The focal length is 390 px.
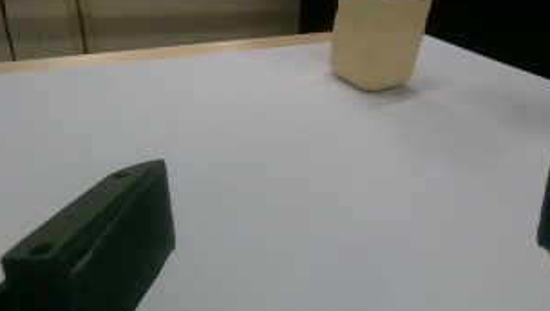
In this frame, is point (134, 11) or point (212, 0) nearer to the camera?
point (134, 11)

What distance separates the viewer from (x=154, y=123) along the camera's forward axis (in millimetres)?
335

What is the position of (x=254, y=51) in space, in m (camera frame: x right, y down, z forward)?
(-0.026, -0.136, 0.513)

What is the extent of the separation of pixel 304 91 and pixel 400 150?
13.4cm

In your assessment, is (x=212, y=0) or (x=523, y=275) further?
(x=212, y=0)

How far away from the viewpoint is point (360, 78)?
42.7cm

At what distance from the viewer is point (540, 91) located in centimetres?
50.2

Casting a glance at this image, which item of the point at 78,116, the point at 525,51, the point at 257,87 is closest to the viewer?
the point at 78,116

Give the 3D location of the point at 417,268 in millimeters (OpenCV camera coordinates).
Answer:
(82, 65, 220)

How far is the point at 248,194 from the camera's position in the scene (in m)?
0.27

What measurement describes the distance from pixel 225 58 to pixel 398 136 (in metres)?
0.24

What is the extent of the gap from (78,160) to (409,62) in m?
0.34

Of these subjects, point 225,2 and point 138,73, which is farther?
point 225,2

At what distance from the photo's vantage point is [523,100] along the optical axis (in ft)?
1.52

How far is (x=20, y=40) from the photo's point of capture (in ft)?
4.24

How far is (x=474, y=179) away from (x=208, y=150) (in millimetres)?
213

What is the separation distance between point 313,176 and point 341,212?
42 millimetres

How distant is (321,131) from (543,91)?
0.37 metres

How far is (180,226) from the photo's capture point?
0.24m

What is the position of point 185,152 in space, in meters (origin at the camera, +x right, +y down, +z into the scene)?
(-0.066, -0.002, 0.303)

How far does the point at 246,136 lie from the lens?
331 millimetres

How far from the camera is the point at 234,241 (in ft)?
0.75

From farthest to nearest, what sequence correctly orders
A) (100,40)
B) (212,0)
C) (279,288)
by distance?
(212,0), (100,40), (279,288)
